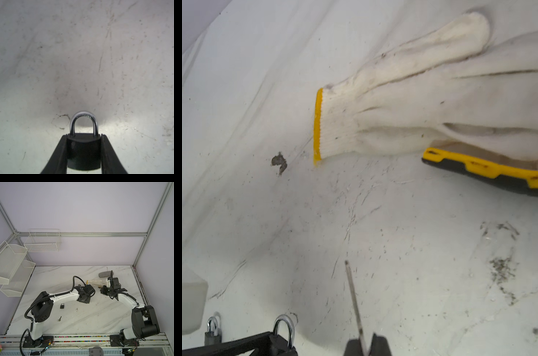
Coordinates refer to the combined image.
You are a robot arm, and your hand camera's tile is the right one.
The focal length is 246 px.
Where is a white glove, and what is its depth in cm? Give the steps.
Location: (454, 100)
Opposite edges: (452, 140), (453, 19)
Span in the image = sqrt((453 - 452)^2 + (140 - 19)^2) = 121 px
Physical span: about 8.2 cm
Depth = focal length * physical span / span in the image = 246 * 8.2 / 121 = 16.7 cm
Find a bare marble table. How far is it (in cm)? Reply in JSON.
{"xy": [435, 301], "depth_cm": 17.8}
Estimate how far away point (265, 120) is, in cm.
31.8
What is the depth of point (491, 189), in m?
0.162
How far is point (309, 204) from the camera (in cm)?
26.2
